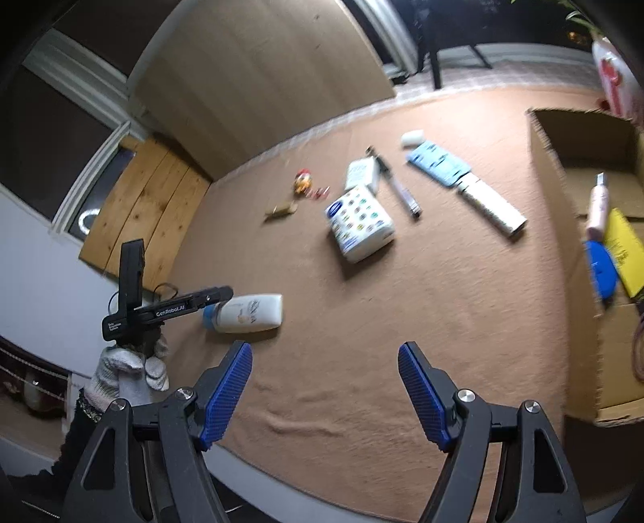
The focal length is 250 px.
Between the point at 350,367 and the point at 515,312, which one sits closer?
the point at 515,312

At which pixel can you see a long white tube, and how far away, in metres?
(491, 207), 0.182 metres

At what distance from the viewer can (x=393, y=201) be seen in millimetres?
260

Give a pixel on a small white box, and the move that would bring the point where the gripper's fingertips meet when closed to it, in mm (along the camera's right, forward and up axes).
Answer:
(362,175), offset (46, 142, 157)

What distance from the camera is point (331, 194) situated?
0.32m

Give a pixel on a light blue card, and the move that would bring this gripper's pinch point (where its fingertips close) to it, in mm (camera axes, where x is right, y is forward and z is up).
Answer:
[437, 165], offset (127, 108, 164)

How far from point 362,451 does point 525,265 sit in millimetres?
207

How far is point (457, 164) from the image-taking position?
22.3 cm

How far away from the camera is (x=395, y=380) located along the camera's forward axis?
7.28 inches

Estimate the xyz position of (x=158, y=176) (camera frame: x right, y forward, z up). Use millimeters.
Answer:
(-483, 568, 300)

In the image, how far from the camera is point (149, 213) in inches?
21.57

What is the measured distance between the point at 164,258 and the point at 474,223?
680 millimetres

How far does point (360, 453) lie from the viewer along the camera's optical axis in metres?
0.17

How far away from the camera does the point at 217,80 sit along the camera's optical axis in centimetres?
37.7

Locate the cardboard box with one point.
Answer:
[564,201]

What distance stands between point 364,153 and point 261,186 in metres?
0.22

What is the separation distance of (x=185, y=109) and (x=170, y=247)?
37.8 cm

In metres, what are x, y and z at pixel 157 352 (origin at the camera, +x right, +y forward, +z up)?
(-0.199, 0.241, -0.089)

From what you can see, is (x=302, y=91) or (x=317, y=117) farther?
(x=317, y=117)

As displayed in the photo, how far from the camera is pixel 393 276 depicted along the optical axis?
22.7 centimetres

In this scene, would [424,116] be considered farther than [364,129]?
No

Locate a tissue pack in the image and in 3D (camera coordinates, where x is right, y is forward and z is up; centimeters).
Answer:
(360, 221), at (3.7, 23.7, 5.6)

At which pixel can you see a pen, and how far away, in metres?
[397,189], 0.265 metres
